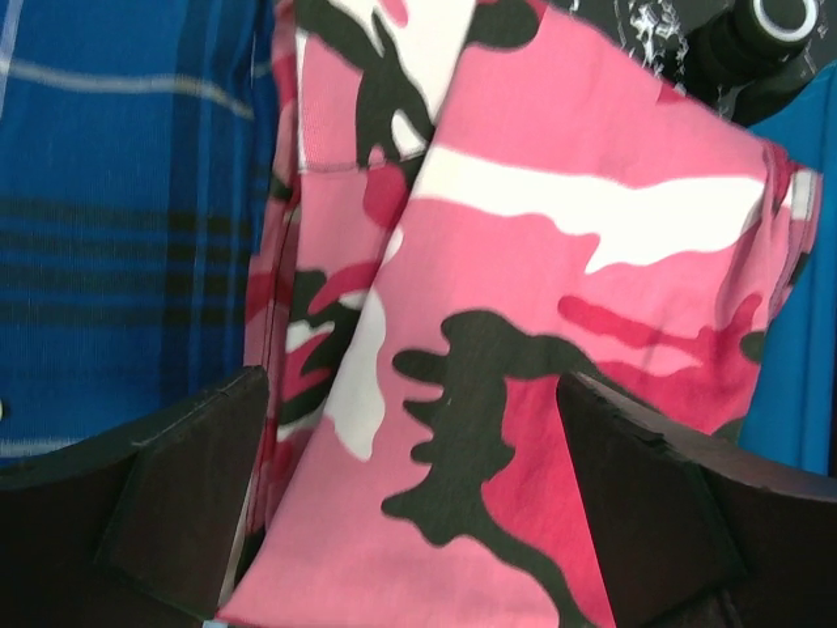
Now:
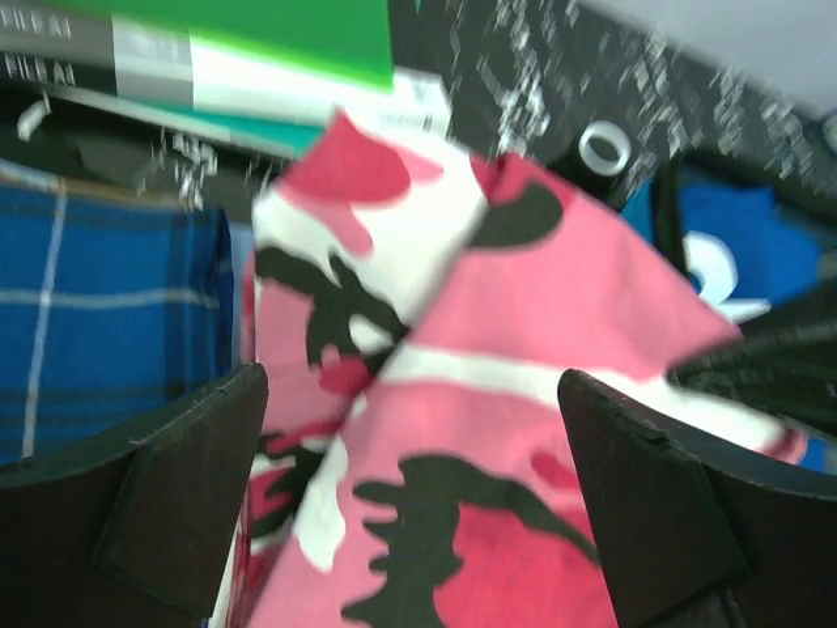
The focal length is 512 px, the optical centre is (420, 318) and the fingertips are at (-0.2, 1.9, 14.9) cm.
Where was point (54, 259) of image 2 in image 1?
[15, 10]
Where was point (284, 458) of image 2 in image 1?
[322, 324]
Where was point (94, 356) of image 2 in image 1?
[70, 156]
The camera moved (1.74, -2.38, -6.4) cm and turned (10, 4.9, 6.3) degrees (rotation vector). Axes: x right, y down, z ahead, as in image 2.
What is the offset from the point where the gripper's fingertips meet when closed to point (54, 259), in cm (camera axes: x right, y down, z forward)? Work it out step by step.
In image 1: (15, 10)
Lens distortion: small
With the camera's turn undone = (15, 10) rotated by (-10, -4.9, -6.3) degrees = (-52, 150)
Parallax in y = 150 - 259 = -109 px
Pixels from centre = 150 - 318 = -168 px
Depth = (focal length · move down - pixels from centre · move ahead) / parallax = (512 · (-2.38) - (-168) · (-6.4)) / (-109) = (-1218.56 - 1075.2) / (-109) = -2293.76 / (-109) = 21.0 cm
Right of the camera ≈ -15.2 cm
Down from the camera ≈ -2.5 cm
From the fingertips = (right, down, depth) - fingertips = (-15.2, -2.5, 21.0) - (-0.2, 1.9, 14.9) = (-15.0, -4.4, 6.1) cm
Would the fingertips close on that exact spot? no
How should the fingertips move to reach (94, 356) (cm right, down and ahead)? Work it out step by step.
In image 1: (70, 156)
Lens distortion: small
With the camera's turn undone = (70, 156) rotated by (-10, -4.9, -6.3) degrees = (3, 285)
Parallax in x = 3 - 94 = -91 px
Pixels from centre = 3 - 420 = -417 px
Depth = (focal length · move right - pixels from centre · move ahead) / parallax = (512 · 1.74 - (-417) · (-6.4)) / (-91) = (890.88 - 2668.8) / (-91) = -1777.92 / (-91) = 19.5 cm
Right of the camera = (x - centre x) · depth / focal length = (94 - 420) · 19.5 / 512 = -12.4 cm
Down from the camera = (y - centre y) · depth / focal length = (356 - 318) · 19.5 / 512 = 1.4 cm
From the fingertips = (right, down, depth) - fingertips = (-12.4, 1.4, 19.5) - (-0.2, 1.9, 14.9) = (-12.2, -0.5, 4.6) cm
Would the fingertips close on that exact spot? no
